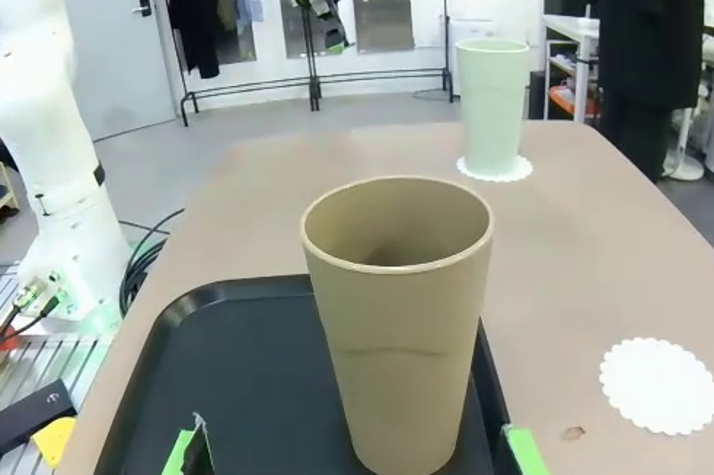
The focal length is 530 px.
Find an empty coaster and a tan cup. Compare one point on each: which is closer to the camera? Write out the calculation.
Empty coaster: at (660, 385), depth ≈ 33.4 cm
Tan cup: at (398, 325), depth ≈ 21.5 cm
Compare the depths: 21.5 < 33.4
Closer to the camera: tan cup
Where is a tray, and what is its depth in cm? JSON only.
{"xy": [271, 411], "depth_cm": 34.9}
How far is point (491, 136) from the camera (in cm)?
59.3
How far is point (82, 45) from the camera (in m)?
3.38
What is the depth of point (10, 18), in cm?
48.1
